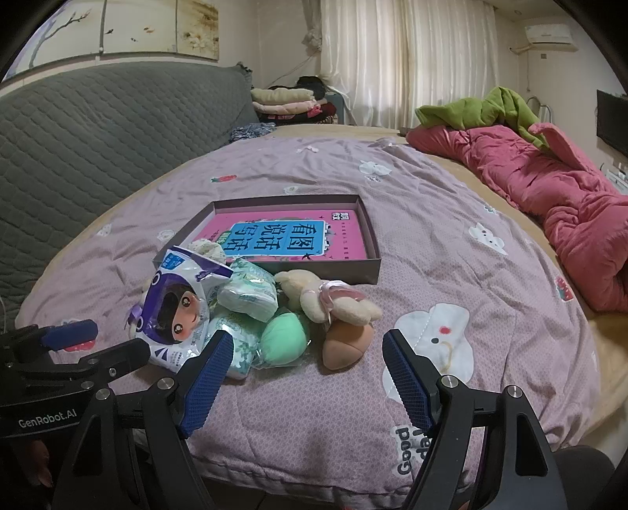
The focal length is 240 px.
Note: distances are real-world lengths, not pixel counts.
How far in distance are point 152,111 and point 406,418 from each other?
1152 mm

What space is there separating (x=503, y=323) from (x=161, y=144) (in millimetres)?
1140

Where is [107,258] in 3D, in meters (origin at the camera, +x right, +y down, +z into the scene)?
(-0.397, -0.020, 0.354)

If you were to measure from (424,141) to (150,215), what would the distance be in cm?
108.4

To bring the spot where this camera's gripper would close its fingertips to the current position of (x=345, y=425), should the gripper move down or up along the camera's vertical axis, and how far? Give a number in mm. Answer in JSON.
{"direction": "down", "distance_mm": 85}

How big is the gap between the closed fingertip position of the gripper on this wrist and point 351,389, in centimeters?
9.2

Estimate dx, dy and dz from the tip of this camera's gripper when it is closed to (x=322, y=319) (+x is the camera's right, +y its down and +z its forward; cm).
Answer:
(0.9, 0.4, 6.7)

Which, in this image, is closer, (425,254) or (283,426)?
(283,426)

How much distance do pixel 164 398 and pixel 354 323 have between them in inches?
6.04

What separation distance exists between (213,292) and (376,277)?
17.8cm

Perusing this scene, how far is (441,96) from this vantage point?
1938 millimetres

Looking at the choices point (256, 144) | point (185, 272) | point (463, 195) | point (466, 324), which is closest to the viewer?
point (185, 272)

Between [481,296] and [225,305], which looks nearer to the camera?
[225,305]

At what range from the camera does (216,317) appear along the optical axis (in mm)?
208

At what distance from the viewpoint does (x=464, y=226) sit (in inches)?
15.27

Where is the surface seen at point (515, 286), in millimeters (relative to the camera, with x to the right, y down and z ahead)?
(296, 25, 256)

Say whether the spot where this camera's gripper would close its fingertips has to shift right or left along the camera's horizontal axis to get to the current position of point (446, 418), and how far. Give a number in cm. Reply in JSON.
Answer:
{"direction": "right", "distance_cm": 4.0}

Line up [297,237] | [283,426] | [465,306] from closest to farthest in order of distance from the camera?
[283,426] < [465,306] < [297,237]

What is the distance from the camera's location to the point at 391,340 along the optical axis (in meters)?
0.10

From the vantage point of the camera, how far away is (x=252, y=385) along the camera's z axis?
7.44 inches

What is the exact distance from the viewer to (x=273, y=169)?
2.115ft

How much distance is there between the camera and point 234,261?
257 mm

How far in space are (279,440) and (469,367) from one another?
189 mm

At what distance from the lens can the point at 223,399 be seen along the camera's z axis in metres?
0.18

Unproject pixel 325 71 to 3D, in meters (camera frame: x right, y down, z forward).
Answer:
(0.174, -2.184, 2.021)

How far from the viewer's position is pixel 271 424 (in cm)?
16.1

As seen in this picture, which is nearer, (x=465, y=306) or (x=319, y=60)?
(x=465, y=306)
